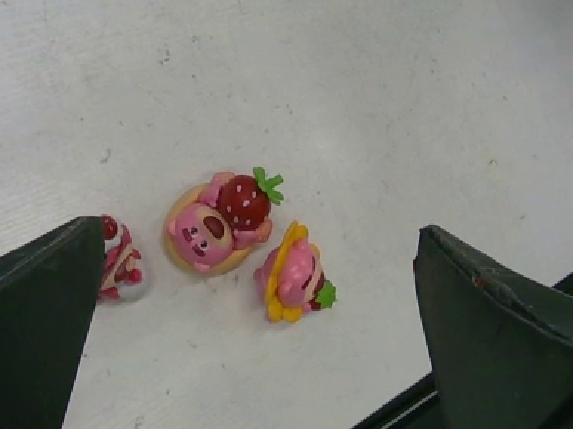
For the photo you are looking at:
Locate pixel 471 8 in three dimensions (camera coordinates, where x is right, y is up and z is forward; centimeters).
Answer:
(15.8, 17.7, 48.7)

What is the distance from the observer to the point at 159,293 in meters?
0.34

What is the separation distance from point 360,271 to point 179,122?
0.508ft

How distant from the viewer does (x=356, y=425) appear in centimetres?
37.4

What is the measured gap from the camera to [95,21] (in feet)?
1.19

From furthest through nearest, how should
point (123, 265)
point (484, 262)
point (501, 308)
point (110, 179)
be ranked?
1. point (110, 179)
2. point (123, 265)
3. point (484, 262)
4. point (501, 308)

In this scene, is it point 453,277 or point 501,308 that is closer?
point 501,308

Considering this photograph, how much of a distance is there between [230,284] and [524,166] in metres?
0.27

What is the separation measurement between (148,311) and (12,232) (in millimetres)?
87

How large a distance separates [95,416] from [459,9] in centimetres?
40.9

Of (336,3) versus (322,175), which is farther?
(336,3)

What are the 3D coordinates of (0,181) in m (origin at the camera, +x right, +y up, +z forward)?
(-0.161, 0.019, 0.323)

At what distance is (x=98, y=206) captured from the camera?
1.117 feet

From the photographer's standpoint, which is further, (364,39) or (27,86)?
(364,39)

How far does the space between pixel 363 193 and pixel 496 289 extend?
1.022ft

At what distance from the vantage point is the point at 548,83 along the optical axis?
1.643ft

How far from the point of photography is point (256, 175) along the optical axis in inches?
12.70

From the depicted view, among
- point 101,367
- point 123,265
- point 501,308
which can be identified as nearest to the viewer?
point 501,308

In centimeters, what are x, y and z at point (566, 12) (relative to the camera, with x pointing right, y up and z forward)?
(26.2, 18.9, 53.1)

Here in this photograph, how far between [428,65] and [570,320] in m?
0.40

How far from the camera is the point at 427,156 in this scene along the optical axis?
1.431 ft

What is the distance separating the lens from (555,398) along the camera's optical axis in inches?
3.01

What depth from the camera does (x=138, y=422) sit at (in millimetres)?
327
